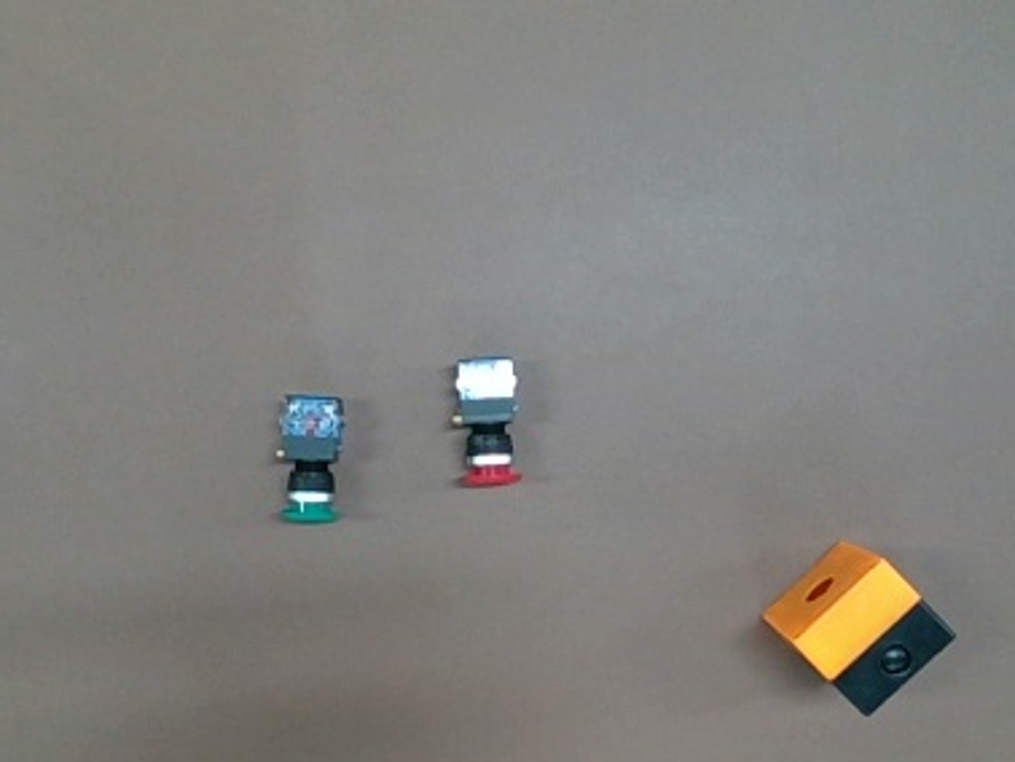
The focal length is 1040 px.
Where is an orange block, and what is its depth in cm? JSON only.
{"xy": [847, 602], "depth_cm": 60.2}
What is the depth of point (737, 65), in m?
0.636
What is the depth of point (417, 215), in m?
0.653
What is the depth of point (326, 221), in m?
0.654
